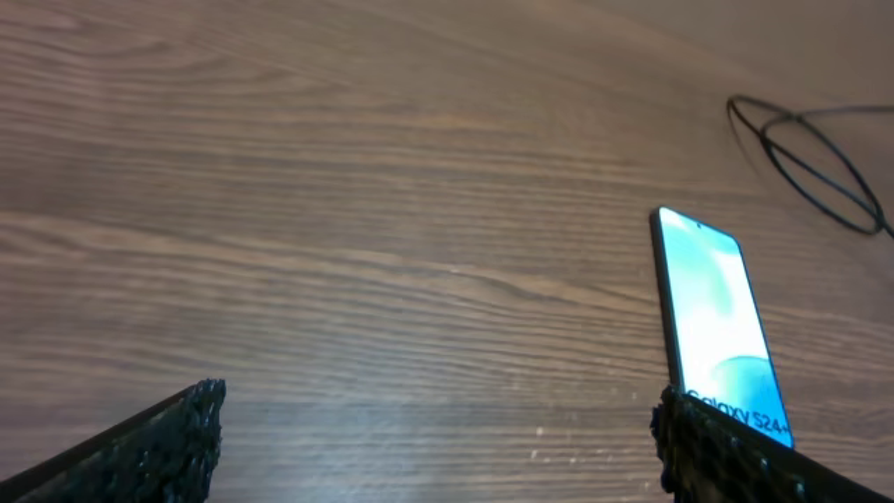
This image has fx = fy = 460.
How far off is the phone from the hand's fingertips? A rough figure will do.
10 inches

